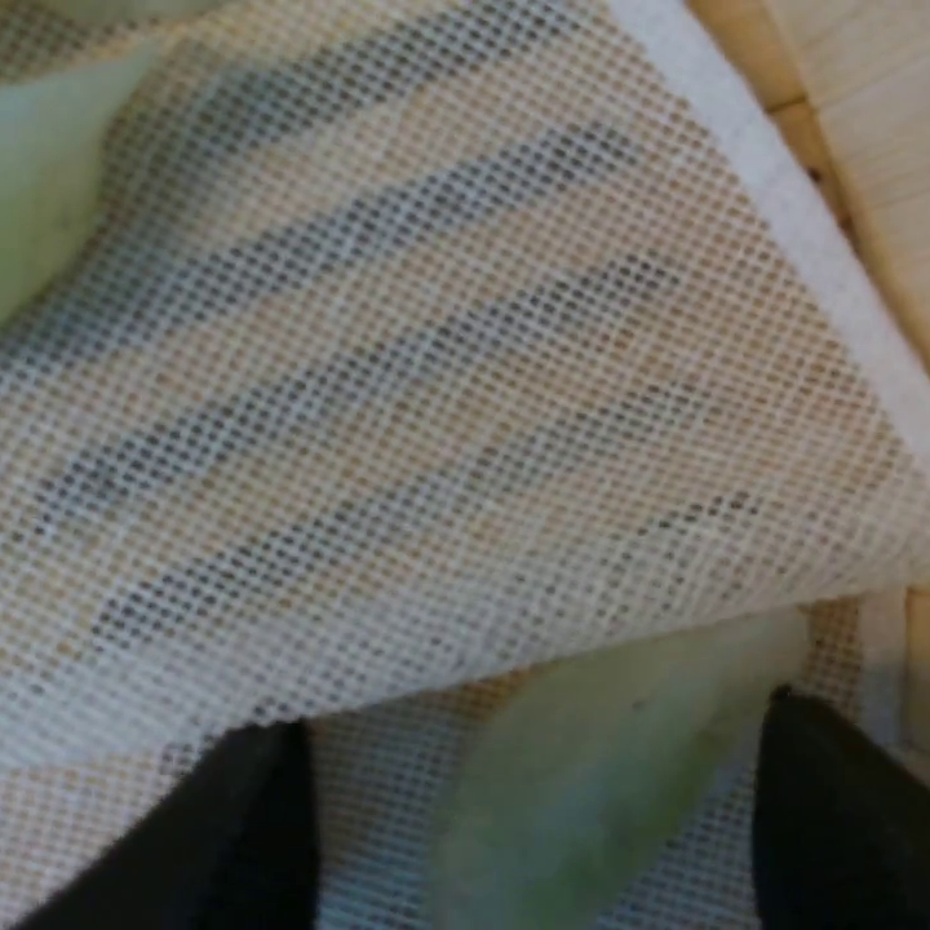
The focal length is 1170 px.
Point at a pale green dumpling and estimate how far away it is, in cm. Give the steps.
Location: (596, 762)
Edge pixels: (526, 676), (680, 831)
Apparent size = sqrt((680 - 526)**2 + (831 - 676)**2) = 218 px
Physical size ~ 2.2 cm
Distance = focal length * physical size / apparent size = 1170 * 2.2 / 218 = 11.8 cm
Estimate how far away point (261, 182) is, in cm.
11.3
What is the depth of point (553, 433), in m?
0.12
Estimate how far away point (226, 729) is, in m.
0.11
